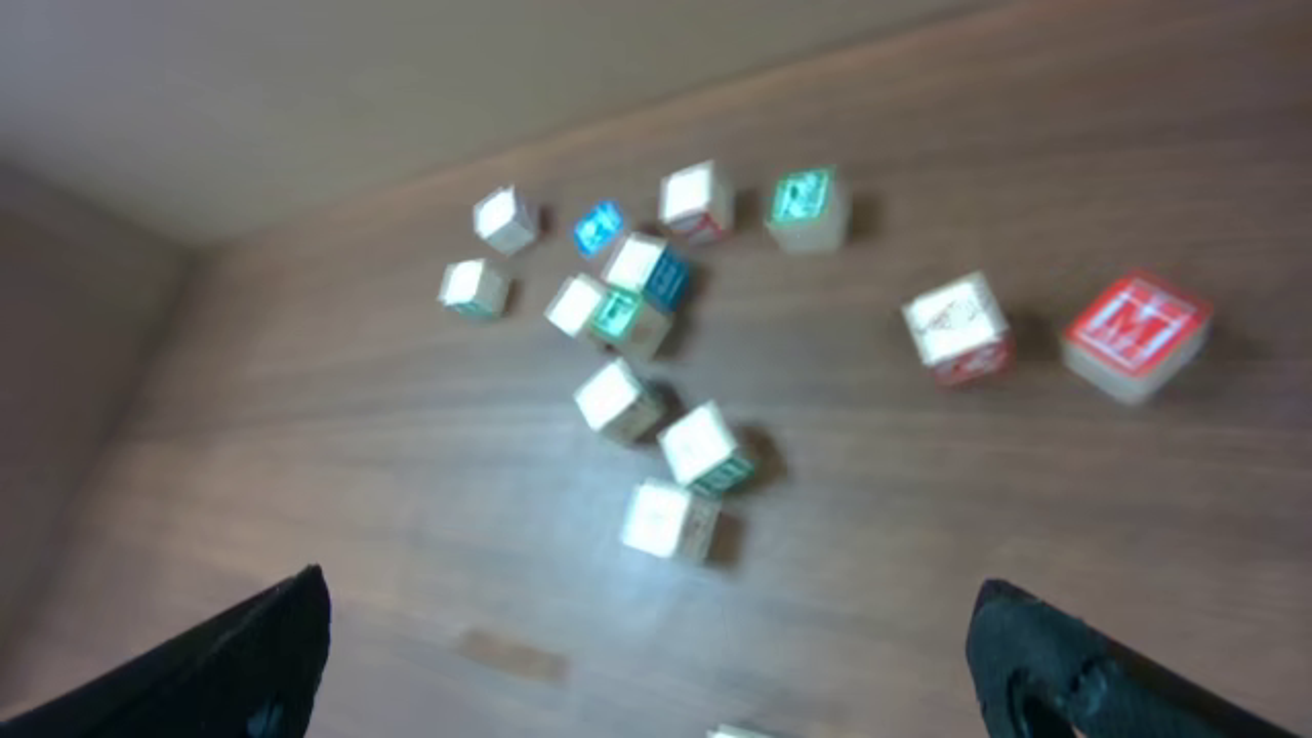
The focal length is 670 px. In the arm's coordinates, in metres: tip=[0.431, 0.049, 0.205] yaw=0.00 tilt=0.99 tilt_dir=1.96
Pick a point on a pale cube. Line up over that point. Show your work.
Pale cube: pixel (712, 468)
Going straight down, the gripper lands at: (919, 662)
Offset right in the picture ≈ -0.075 m
Offset up in the picture ≈ 0.084 m
Picture right, in the arm's axes = (cos(yaw), sin(yaw)) = (cos(0.00), sin(0.00)) = (1.000, 0.000)
Picture up, in the arm's axes = (-sin(yaw), cos(yaw)) = (0.000, 1.000)
Move = offset right × picture right + offset up × picture up = -0.075 × (1.000, 0.000) + 0.084 × (0.000, 1.000) = (-0.075, 0.084) m
Target = tip + move = (0.431, 0.049) + (-0.075, 0.084) = (0.356, 0.133) m
Length of the move = √((-0.075)² + 0.084²) = 0.113 m
Already lined up (within 0.02 m)? 0.113 ≥ 0.02, so no
